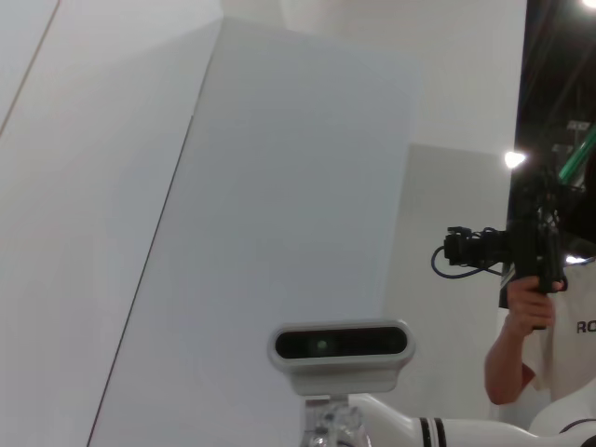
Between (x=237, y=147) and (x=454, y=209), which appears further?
(x=454, y=209)

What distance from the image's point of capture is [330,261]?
92.5 cm

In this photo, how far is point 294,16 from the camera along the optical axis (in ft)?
5.748

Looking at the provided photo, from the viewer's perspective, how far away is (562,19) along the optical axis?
157.29 inches

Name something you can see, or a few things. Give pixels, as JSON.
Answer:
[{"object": "person", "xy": [535, 307]}]

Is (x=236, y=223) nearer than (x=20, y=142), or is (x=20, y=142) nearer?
(x=20, y=142)

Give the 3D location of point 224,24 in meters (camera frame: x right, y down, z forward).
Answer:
(-0.132, -0.398, 1.127)

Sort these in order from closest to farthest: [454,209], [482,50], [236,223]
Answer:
[236,223], [454,209], [482,50]

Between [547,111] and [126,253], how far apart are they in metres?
4.718

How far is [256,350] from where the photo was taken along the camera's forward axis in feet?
2.857

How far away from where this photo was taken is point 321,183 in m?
0.982

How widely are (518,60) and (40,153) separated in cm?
211.1

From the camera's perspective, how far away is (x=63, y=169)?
688 mm

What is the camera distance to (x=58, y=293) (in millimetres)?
711

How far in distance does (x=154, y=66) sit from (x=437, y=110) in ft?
5.262

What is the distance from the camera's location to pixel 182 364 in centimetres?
86.9

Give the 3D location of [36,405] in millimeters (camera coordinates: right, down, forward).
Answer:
(-310, 218, 697)

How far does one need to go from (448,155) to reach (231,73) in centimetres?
128.9
